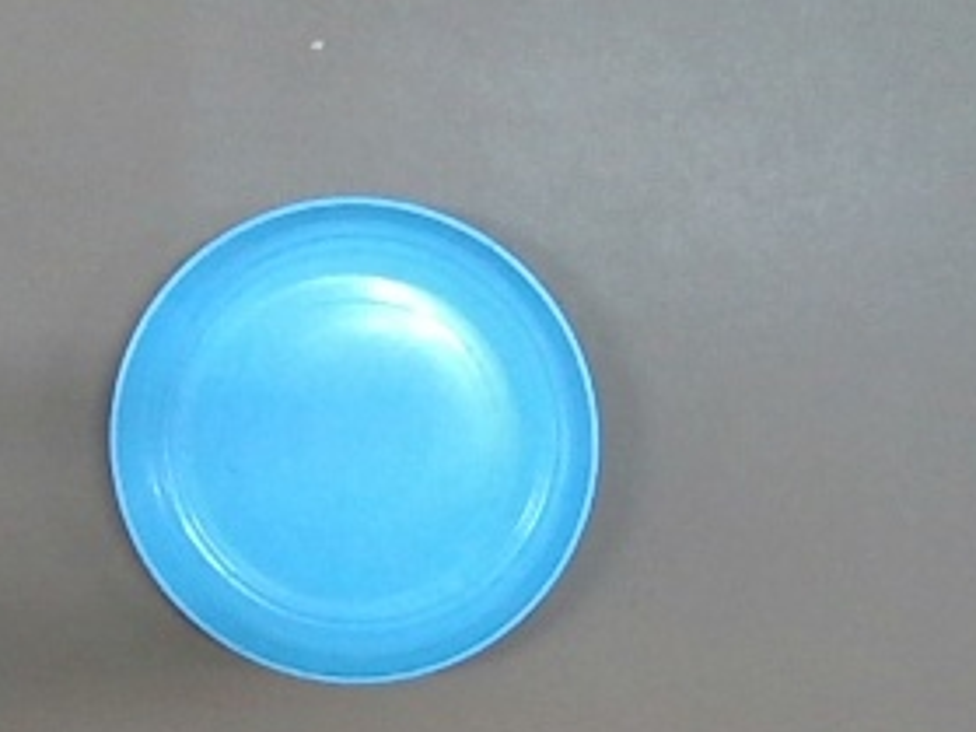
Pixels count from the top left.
[request] What's the camera's distance to the blue plate (meters)?
[reply] 0.557 m
[request] width of the blue plate (meters)?
[reply] 0.196 m
